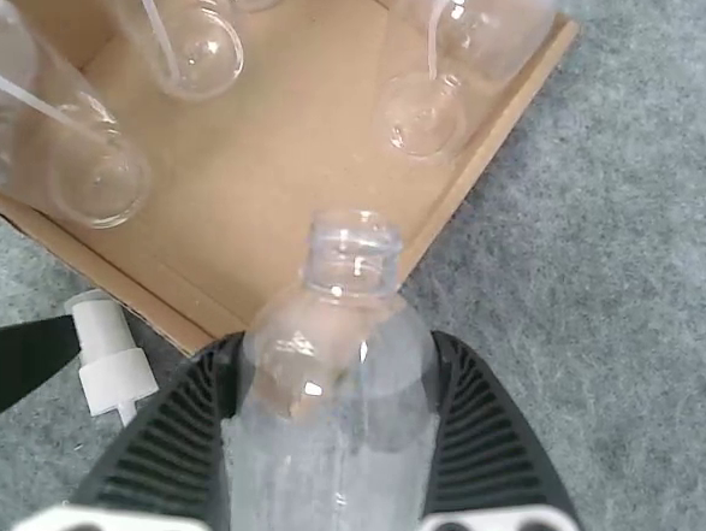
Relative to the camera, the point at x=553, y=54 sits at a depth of 17.6 cm.
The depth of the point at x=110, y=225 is 21.2 cm.
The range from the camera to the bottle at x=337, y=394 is 12.3 cm.
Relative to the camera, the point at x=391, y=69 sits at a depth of 22.7 cm.
